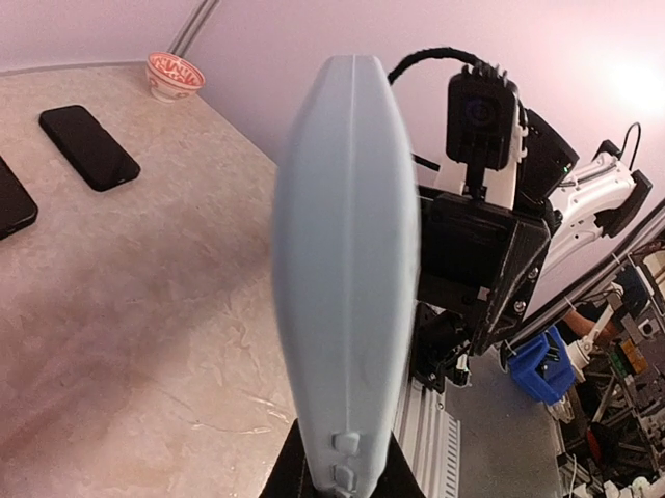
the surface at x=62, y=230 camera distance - 28.2cm
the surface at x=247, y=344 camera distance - 35.6cm
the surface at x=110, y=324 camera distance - 26.6cm
